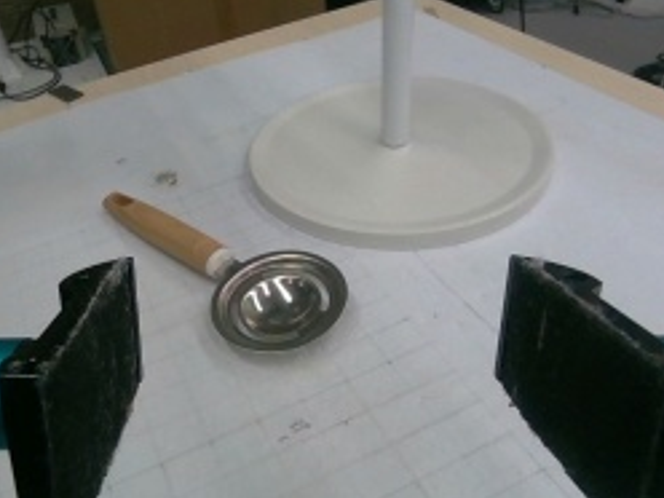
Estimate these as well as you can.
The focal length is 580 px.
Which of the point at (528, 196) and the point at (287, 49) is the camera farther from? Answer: I think the point at (287, 49).
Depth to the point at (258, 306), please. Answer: I'd estimate 30.7 centimeters.
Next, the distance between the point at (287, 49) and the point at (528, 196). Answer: They're about 33.2 centimeters apart.
